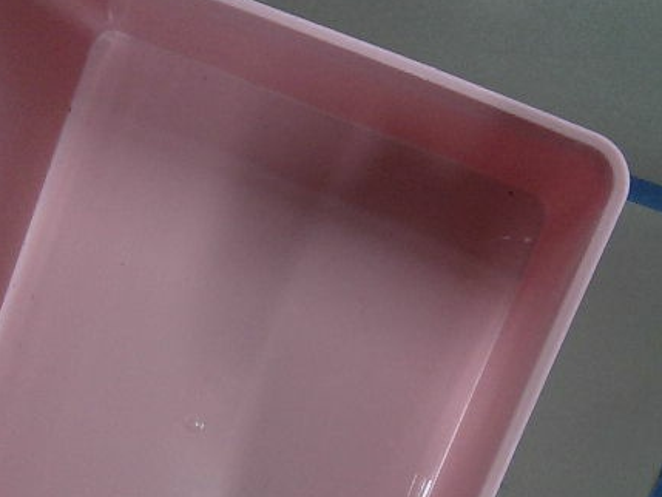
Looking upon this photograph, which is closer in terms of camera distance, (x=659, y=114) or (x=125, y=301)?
(x=659, y=114)

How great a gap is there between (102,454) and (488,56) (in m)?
0.255

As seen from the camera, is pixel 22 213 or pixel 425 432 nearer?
pixel 425 432

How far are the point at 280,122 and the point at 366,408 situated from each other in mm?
134

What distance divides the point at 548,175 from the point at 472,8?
92mm

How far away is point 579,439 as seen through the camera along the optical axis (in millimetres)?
300

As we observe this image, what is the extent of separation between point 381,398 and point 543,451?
0.074 metres

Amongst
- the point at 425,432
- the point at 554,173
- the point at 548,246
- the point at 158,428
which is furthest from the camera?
the point at 158,428

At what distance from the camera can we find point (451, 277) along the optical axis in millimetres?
309

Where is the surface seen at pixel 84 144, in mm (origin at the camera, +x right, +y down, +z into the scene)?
(-115, -48, 343)

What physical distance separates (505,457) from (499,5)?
19.6 cm

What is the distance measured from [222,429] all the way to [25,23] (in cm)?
19.2

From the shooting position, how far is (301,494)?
12.68 inches

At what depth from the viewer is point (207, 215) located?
1.086 feet

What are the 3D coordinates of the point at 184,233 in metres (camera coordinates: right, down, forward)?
(-0.067, -0.007, 0.333)

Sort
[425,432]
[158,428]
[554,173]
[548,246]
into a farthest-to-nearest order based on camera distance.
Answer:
1. [158,428]
2. [425,432]
3. [548,246]
4. [554,173]

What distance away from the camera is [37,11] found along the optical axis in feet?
0.996

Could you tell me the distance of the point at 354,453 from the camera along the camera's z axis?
12.49 inches

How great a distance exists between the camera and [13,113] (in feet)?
1.036

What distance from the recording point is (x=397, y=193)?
0.314 m

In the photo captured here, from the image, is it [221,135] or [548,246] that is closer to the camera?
[548,246]

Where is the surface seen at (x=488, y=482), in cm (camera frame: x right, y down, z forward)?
(4.7, 6.9, 20.6)

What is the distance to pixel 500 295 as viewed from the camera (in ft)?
0.999
